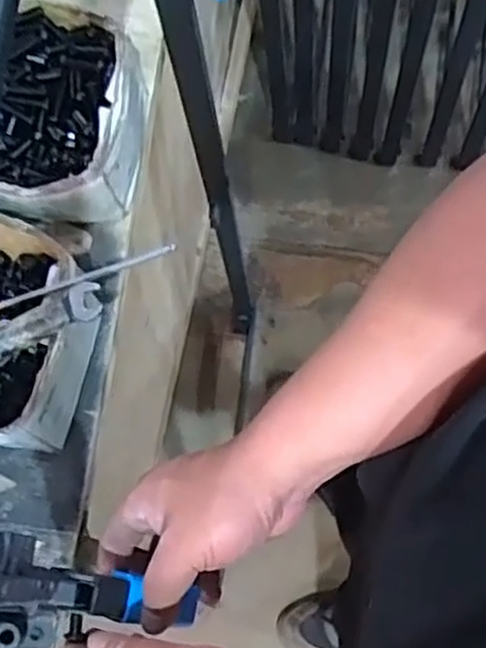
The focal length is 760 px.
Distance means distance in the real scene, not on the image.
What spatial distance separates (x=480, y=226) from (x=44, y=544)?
39.3 cm

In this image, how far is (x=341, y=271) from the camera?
1478 millimetres

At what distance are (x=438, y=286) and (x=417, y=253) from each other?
0.072 feet

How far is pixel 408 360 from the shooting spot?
382 mm

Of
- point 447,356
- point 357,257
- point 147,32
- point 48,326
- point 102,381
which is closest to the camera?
point 447,356

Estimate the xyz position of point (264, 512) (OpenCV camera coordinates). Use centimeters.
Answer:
(1.2, 10.5, 41.5)

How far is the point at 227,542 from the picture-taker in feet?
1.341

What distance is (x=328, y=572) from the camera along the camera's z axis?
1.270 metres

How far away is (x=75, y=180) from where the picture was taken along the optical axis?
0.581 metres

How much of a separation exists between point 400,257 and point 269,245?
3.649 feet

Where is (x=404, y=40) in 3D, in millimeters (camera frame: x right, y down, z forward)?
(343, -590, 1705)

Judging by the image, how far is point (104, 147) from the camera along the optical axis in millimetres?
587

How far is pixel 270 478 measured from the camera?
414 mm

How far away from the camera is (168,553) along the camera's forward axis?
414mm

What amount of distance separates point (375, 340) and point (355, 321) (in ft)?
0.050

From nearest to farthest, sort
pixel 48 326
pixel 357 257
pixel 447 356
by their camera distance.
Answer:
pixel 447 356
pixel 48 326
pixel 357 257

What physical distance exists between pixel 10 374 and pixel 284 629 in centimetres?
83.6

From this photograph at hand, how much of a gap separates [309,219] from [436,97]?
15.75 inches

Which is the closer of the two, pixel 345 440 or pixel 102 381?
pixel 345 440

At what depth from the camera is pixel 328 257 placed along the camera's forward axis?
1.487 metres

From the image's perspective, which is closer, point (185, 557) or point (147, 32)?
point (185, 557)

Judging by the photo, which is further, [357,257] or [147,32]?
[357,257]

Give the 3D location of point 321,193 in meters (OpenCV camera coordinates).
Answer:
(0.152, -0.247, 1.522)
